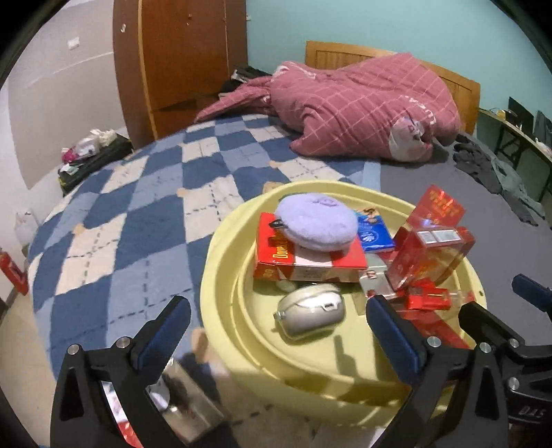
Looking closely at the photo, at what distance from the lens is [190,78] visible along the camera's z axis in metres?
1.119

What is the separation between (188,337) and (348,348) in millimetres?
165

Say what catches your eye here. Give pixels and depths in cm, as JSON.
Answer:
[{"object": "wooden wardrobe", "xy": [179, 62], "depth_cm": 97.5}, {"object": "silver case", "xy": [311, 312], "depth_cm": 16.9}, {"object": "pale yellow basin", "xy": [221, 276], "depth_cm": 20.7}, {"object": "blue checked blanket", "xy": [138, 207], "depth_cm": 34.7}, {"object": "purple plush puff", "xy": [316, 221], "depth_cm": 19.6}, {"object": "red box", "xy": [307, 260], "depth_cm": 20.3}]

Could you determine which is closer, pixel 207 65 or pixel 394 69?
pixel 394 69

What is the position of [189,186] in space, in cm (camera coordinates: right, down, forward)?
(-18.3, -9.2, 39.1)

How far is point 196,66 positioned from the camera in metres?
1.089

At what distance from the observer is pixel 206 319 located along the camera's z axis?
16.4cm

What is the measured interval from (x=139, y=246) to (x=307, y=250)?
250 millimetres

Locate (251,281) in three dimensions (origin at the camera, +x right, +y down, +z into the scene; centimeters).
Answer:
(-3.4, 5.4, 23.4)

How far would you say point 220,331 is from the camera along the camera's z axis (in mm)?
156

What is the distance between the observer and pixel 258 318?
21.4cm

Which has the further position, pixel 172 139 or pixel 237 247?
pixel 172 139

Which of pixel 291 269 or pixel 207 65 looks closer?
pixel 291 269

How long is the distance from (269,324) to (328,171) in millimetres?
344

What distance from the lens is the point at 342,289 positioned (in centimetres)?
23.8

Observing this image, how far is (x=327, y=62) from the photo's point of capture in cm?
139.8

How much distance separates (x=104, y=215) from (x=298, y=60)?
2.045m

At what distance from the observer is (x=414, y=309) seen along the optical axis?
19.1 cm
